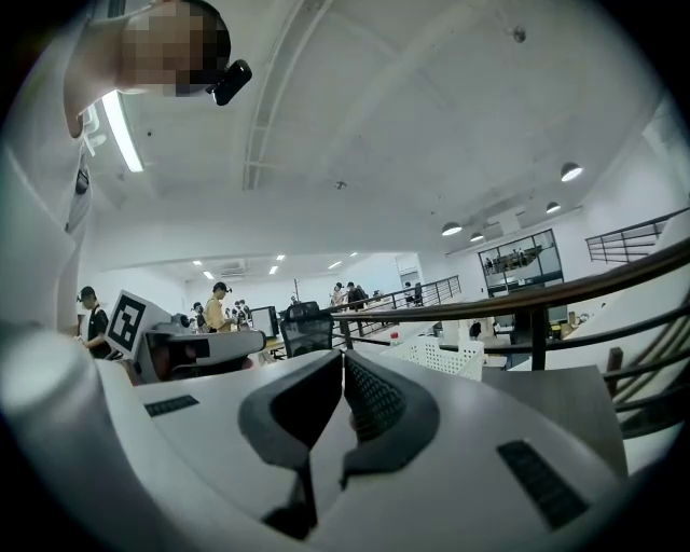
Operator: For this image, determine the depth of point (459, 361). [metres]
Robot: 0.39
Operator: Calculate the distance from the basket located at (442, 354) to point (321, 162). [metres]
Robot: 3.12
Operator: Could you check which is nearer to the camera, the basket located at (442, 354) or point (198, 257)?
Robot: basket located at (442, 354)
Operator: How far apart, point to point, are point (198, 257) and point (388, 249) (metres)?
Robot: 4.03
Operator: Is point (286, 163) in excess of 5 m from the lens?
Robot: no
